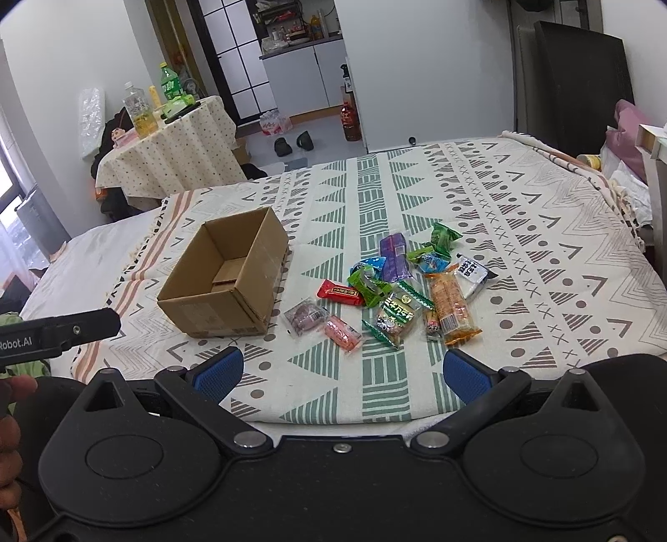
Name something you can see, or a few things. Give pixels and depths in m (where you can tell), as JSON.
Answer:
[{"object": "long orange packet", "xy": [451, 309], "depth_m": 0.363}, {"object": "red wrapper", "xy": [340, 292], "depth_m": 0.448}, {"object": "clear-wrapped purple sweet", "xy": [307, 319]}, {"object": "open brown cardboard box", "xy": [225, 284]}]

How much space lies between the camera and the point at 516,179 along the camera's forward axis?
57.4 cm

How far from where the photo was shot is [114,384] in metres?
0.068

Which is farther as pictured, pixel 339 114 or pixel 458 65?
pixel 339 114

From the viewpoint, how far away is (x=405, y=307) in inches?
15.34

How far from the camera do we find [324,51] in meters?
2.227

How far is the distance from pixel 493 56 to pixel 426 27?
1.321 ft

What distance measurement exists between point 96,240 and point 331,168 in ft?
3.146

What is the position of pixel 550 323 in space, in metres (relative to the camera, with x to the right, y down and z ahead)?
(0.265, 0.063, 0.328)

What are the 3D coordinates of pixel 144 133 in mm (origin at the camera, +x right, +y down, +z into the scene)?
(-699, -495, 853)

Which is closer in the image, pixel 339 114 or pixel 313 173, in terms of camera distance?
pixel 313 173

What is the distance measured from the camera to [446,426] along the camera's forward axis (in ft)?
0.198

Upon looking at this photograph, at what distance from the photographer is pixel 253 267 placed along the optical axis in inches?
16.62

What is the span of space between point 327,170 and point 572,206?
606 millimetres

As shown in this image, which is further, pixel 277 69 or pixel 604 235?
pixel 277 69

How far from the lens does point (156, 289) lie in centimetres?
61.4

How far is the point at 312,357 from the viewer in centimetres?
40.0

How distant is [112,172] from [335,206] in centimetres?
90.7
